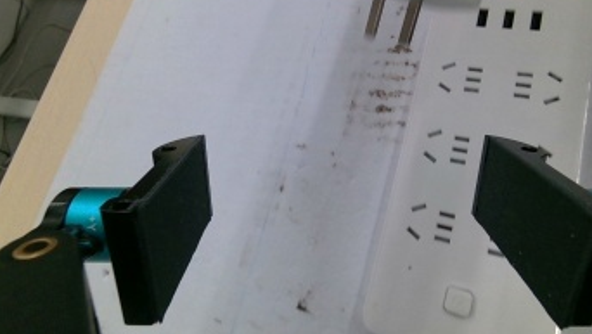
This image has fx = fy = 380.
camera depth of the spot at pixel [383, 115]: 24.7 cm
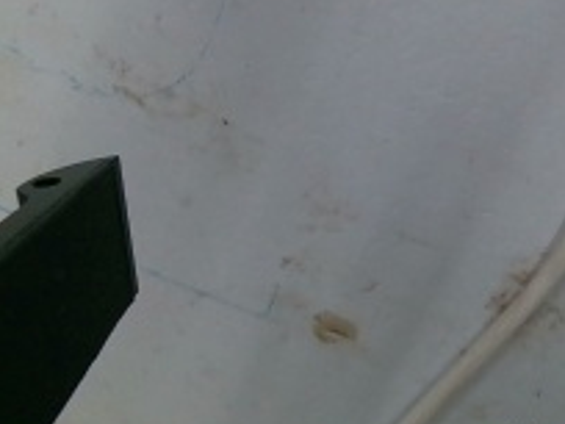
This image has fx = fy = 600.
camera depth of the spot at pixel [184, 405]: 23.0 cm
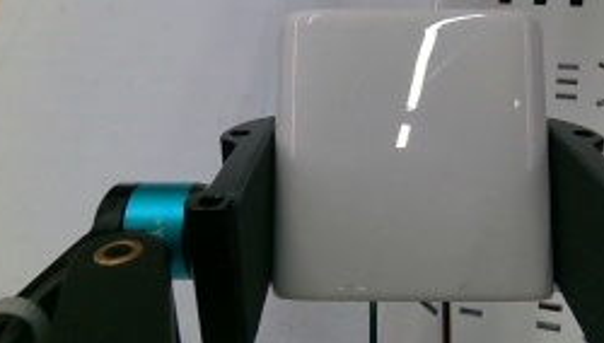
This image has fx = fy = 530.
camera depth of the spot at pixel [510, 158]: 7.7 cm
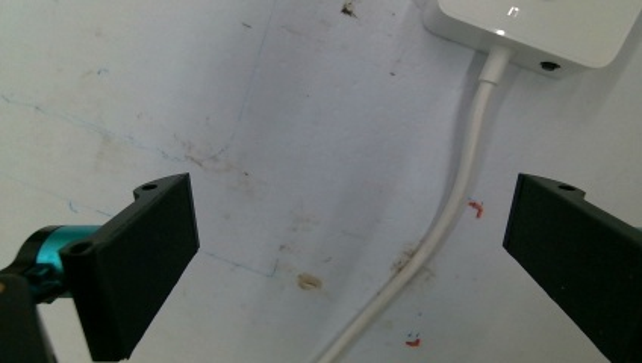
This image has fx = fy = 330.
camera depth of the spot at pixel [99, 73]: 20.0 cm
